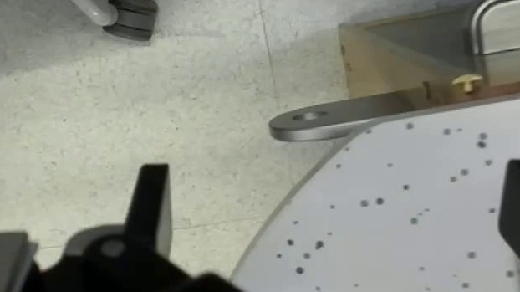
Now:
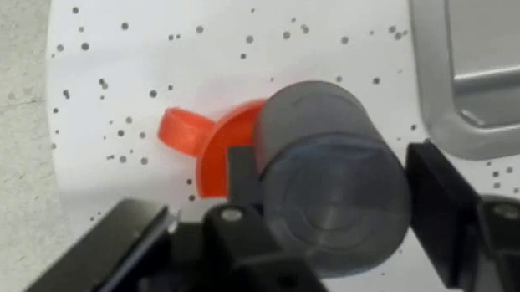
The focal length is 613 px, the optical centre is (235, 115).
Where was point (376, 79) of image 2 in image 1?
out of view
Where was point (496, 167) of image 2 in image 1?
out of view
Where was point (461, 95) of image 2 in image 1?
out of view
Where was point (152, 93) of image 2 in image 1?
out of view
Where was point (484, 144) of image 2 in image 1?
out of view
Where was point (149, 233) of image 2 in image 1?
on the gripper
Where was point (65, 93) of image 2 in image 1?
out of view
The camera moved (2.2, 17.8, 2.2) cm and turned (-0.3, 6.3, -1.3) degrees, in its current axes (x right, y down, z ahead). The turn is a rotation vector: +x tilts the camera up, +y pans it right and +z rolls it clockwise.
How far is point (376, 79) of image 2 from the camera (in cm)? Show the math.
In image 1: out of view, so can't triangulate
Estimated depth: about 26.3 cm
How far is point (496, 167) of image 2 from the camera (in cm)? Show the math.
In image 1: out of view, so can't triangulate
Estimated depth: about 27.1 cm
